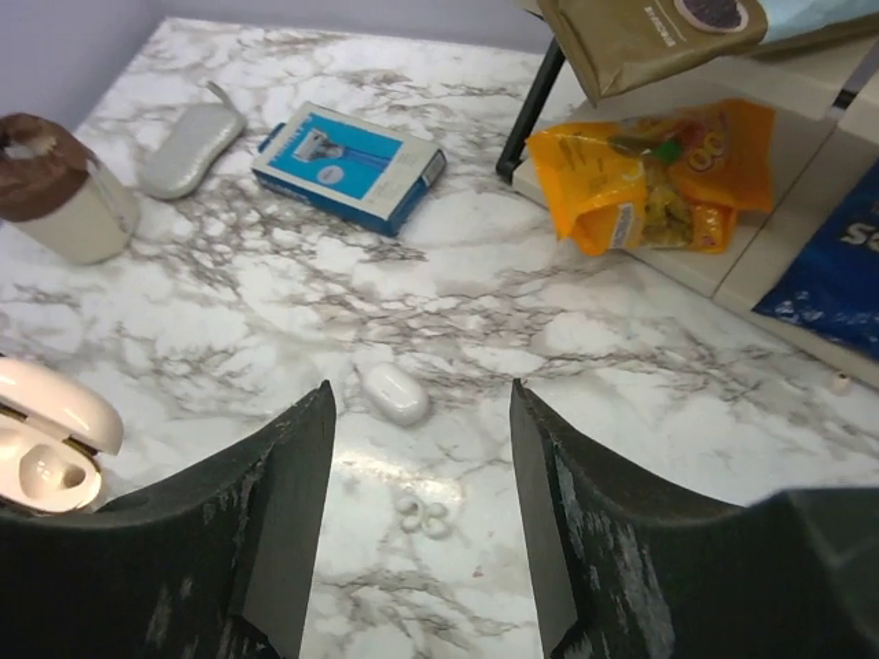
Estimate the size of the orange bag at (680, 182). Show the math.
Physical size ≈ 19.8 cm
Opposite edges: (547, 202), (769, 169)
Size in the image = sqrt((769 - 547)^2 + (202 - 169)^2) = 224 px
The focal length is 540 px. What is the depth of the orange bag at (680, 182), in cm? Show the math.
Distance = focal length * physical size / size in the image = 540 * 19.8 / 224 = 47.7 cm
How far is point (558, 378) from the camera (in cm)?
48.7
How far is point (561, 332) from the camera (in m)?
0.51
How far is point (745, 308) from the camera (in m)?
0.47
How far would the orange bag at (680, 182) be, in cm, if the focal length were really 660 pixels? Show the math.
Distance = focal length * physical size / size in the image = 660 * 19.8 / 224 = 58.3 cm
